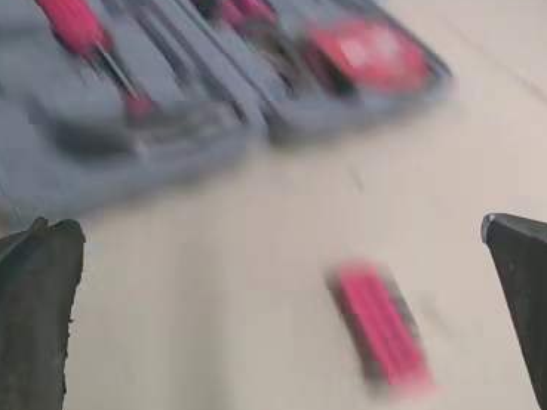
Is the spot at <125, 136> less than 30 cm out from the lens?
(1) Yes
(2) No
1

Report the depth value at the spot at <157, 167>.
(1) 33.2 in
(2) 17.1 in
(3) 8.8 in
3

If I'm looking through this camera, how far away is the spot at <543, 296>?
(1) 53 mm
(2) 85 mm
2

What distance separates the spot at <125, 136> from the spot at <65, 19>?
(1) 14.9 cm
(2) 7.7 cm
2

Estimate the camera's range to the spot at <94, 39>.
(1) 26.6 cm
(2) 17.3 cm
1

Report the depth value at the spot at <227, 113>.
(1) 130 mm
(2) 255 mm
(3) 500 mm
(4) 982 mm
2

